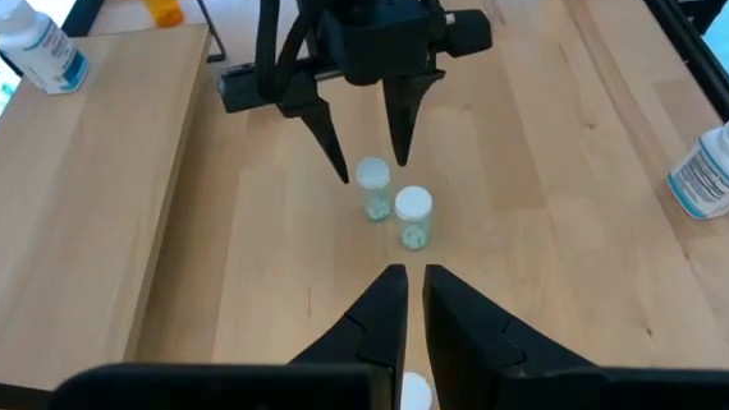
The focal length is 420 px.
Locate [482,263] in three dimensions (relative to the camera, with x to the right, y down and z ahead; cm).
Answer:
(9.7, 4.8, 33.4)

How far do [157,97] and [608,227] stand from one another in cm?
43.6

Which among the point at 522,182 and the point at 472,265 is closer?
the point at 472,265

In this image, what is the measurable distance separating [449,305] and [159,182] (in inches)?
13.54

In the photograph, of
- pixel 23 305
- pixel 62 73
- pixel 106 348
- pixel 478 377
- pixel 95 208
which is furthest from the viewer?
pixel 62 73

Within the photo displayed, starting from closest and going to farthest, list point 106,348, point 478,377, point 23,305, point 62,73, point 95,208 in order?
point 478,377, point 106,348, point 23,305, point 95,208, point 62,73

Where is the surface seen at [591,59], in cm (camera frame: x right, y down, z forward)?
(24.9, -16.0, 44.5)

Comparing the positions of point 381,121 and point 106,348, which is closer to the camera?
point 106,348

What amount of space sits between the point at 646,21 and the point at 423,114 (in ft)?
0.971

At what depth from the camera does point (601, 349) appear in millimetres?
289

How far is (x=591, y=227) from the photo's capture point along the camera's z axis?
1.115ft

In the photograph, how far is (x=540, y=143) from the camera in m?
0.392

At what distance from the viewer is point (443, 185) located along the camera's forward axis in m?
0.379

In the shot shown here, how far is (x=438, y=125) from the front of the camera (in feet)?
1.372

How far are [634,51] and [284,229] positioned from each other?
42.2 centimetres

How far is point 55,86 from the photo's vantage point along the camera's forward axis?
42.4 cm

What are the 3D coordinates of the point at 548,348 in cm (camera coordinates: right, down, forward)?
(2.8, 2.2, 6.1)

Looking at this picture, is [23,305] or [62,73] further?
[62,73]

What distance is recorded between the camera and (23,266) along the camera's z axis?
0.329m

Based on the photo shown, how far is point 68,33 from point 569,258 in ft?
2.145

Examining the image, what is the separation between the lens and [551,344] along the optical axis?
0.205 feet

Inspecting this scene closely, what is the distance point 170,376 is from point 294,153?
394mm

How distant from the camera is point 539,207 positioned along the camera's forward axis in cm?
35.6
